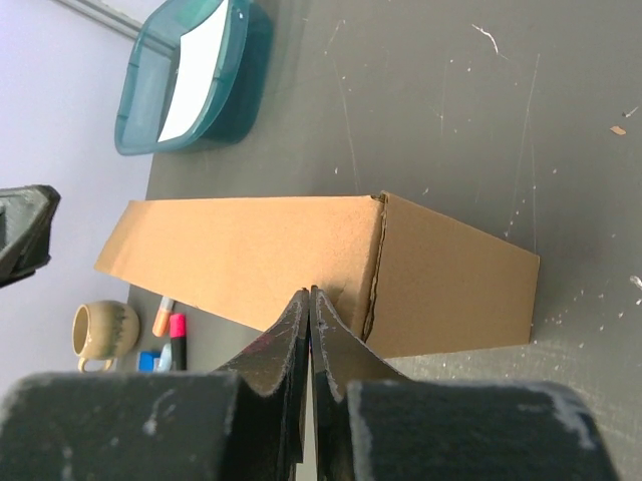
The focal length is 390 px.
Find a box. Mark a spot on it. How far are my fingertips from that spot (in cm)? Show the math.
Where the fingertips would meet: at (311, 297), depth: about 14.9 cm
Box: at (419, 283), depth: about 16.0 cm
Ahead = object depth - fingertip depth = 16.0 - 14.9 = 1.1 cm
Right of the fingertips: about 4.4 cm
Down from the fingertips: about -0.4 cm
Straight-line distance = sqrt(ahead^2 + right^2 + down^2) = sqrt(1.1^2 + 4.4^2 + (-0.4)^2) = 4.6 cm
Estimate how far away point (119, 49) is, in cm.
77.7
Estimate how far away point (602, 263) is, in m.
0.24
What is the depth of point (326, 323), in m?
0.11
